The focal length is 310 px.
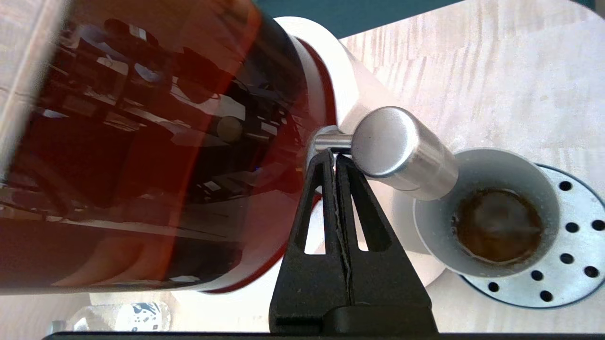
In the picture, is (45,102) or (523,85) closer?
(45,102)

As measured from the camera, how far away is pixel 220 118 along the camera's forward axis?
131mm

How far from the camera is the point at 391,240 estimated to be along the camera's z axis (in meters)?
0.086

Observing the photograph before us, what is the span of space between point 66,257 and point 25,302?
104.4cm

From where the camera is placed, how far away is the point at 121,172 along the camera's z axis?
0.373 ft

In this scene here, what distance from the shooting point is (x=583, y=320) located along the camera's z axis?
0.246m

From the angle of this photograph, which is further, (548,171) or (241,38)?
(548,171)

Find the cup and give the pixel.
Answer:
[487, 222]

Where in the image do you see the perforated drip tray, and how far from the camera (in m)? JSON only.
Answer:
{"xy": [567, 245], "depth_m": 0.227}

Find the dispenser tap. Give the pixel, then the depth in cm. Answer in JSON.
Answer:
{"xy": [401, 151], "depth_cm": 8.8}

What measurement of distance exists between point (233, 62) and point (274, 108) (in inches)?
1.11

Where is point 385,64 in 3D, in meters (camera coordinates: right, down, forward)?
(0.117, -0.156, 0.441)

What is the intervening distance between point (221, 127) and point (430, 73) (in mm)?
344

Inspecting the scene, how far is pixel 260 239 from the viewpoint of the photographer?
6.33 inches

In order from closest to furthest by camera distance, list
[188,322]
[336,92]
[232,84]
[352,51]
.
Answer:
[232,84]
[336,92]
[352,51]
[188,322]

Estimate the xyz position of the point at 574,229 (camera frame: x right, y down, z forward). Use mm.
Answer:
(201, 42, 228)

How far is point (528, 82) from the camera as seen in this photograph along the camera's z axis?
317 mm

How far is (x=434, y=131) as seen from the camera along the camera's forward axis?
370 millimetres

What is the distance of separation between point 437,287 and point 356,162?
28.4cm

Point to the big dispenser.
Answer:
[155, 142]

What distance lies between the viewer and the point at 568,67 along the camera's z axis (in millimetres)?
298
